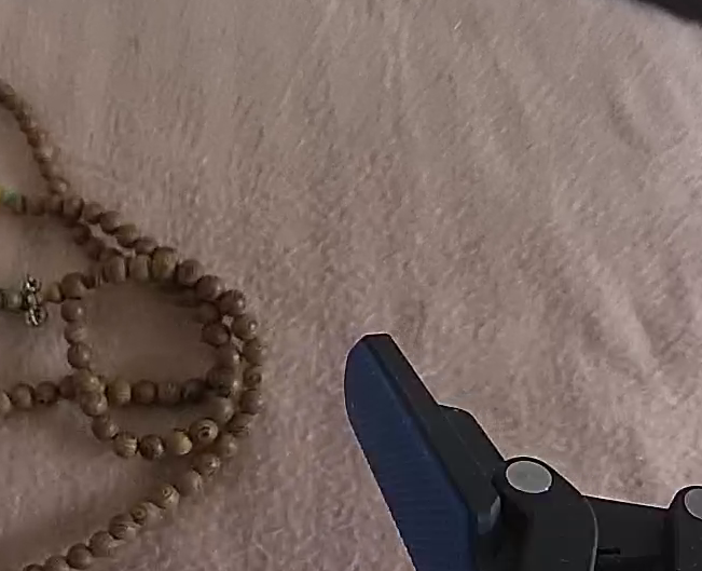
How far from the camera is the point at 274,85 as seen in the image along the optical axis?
207 mm

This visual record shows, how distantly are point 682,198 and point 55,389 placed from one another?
205mm

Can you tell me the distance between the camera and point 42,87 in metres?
0.196

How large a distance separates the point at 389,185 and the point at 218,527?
0.107 metres

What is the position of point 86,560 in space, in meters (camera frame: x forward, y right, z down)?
(0.140, -0.057, 0.068)

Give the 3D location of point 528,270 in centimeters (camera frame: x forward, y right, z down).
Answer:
(19.2, 5.3, -0.3)

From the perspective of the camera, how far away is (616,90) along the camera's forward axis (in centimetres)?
22.5

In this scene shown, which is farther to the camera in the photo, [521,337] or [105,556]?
[521,337]

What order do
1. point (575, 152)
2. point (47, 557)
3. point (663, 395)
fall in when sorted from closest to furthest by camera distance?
point (47, 557)
point (663, 395)
point (575, 152)

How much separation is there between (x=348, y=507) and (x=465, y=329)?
0.057 m

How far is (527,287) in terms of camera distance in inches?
7.50

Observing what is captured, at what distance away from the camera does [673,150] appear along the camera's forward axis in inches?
8.59

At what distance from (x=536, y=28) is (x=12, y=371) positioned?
213 mm

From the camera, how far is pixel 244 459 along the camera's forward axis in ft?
0.531

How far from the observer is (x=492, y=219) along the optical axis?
0.197 m

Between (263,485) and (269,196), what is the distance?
8.2 centimetres

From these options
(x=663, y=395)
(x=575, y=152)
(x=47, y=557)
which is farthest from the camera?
(x=575, y=152)

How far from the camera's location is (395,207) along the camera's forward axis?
0.195 m

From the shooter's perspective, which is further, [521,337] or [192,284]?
[521,337]

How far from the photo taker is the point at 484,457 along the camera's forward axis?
0.090 meters

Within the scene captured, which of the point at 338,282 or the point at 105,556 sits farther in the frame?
the point at 338,282

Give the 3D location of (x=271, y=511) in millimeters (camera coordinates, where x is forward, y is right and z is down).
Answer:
(158, -17, 56)

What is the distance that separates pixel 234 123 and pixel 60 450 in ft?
0.361
